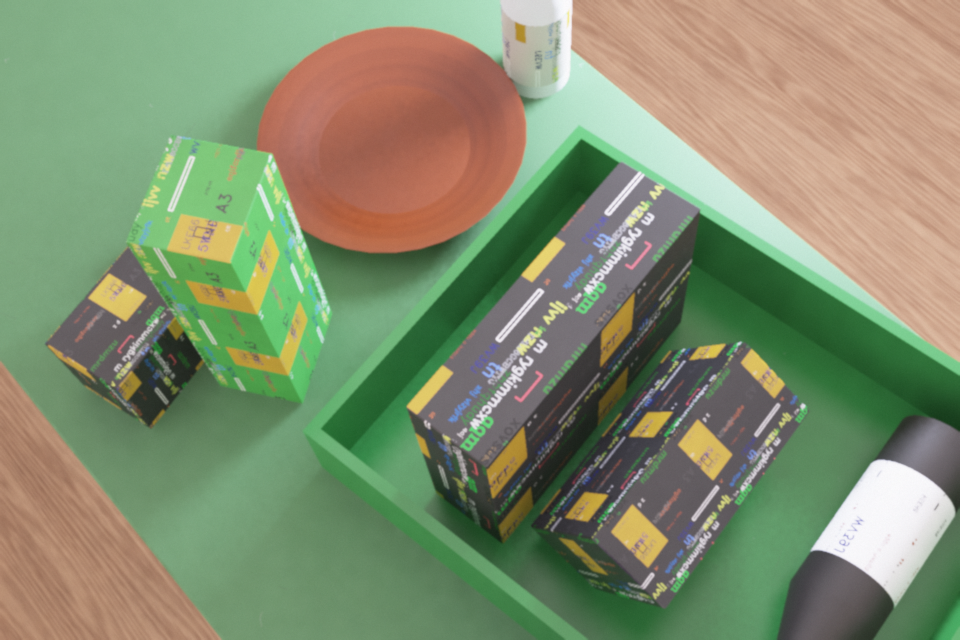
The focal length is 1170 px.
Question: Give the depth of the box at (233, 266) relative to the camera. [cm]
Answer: 66.0 cm

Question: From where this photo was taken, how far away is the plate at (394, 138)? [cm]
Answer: 94.2 cm

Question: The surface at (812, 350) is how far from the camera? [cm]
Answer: 84.6 cm

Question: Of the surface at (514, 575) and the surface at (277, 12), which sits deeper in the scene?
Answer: the surface at (277, 12)

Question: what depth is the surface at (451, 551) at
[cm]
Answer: 73.1 cm

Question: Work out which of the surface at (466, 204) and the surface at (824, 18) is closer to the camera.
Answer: the surface at (466, 204)

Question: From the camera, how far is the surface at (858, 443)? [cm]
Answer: 81.5 cm

